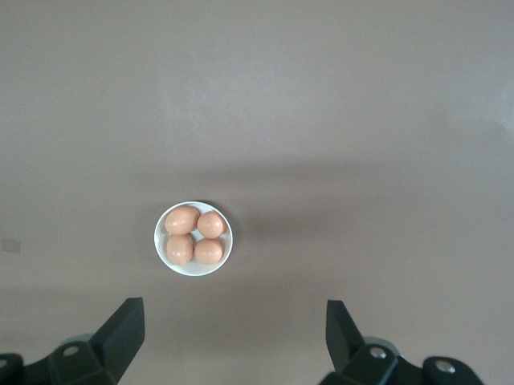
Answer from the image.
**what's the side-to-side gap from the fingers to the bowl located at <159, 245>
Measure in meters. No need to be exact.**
0.14 to the left

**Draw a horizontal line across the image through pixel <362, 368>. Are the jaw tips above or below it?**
above

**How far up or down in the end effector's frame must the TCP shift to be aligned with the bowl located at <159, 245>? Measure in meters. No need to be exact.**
0.06 down

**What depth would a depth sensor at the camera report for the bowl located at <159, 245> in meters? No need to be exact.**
0.48

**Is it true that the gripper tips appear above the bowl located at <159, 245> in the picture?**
no

